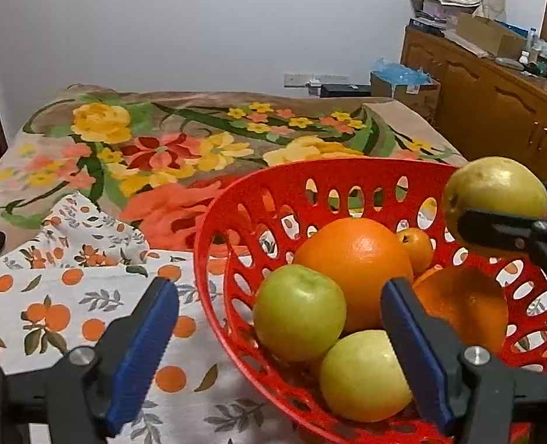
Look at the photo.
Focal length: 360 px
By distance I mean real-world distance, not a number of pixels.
Distance from point (152, 420) to point (382, 252)? No need to be exact. Write numbers in words. -> one hundred eighty-three millimetres
Distance from point (392, 64) to point (302, 251)? No need to be exact. Write numbers in words. -> one thousand eight hundred seventy-nine millimetres
Distance from point (296, 153) to point (351, 18)? No need to be exact. Write numbers in words. -> one thousand three hundred fifty-eight millimetres
